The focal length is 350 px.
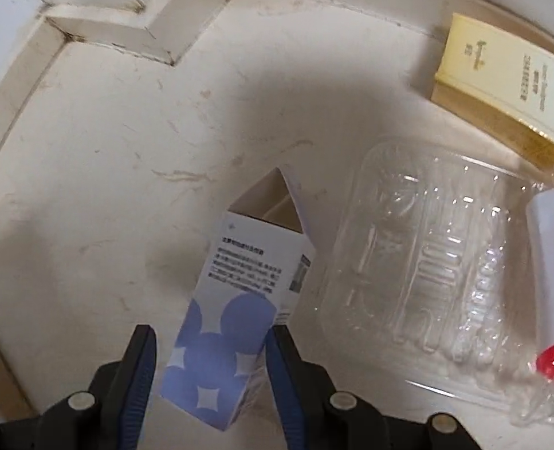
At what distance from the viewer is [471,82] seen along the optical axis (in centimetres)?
12.0

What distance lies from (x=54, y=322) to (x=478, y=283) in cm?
24.4

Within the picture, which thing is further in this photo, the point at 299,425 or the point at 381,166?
the point at 381,166

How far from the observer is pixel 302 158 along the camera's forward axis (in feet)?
0.567

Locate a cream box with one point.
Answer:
(547, 113)

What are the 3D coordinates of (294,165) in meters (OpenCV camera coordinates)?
(0.009, -0.029, 0.173)

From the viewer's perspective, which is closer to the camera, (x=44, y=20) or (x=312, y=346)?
(x=312, y=346)

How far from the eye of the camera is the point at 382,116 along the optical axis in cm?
16.8

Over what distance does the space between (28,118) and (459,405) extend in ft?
1.234

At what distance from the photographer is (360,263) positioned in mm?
154

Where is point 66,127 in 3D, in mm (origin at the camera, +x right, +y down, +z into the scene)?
(-159, -79, 227)

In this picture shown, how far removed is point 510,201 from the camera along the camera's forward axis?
0.142 m

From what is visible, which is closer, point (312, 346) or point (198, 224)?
point (312, 346)

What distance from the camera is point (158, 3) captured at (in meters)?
0.184

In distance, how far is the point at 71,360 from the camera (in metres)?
0.177

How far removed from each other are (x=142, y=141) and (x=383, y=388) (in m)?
0.191

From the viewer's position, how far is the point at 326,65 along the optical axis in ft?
0.599

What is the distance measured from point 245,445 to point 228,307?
84 mm

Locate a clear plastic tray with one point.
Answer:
[439, 261]
